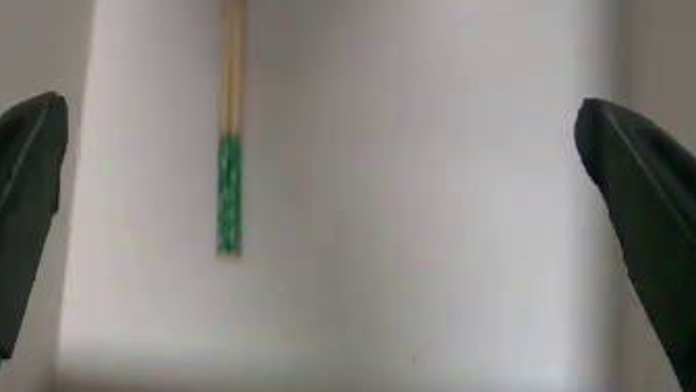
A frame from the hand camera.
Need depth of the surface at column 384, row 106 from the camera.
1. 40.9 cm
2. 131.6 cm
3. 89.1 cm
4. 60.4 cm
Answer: 1
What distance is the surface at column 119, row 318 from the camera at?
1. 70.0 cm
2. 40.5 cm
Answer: 2
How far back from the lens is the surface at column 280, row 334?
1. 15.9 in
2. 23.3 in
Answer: 1
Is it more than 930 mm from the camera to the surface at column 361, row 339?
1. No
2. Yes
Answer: 1
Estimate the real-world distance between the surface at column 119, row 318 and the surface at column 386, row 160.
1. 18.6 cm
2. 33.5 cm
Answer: 1
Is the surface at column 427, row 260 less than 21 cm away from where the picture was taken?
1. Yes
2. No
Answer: 2
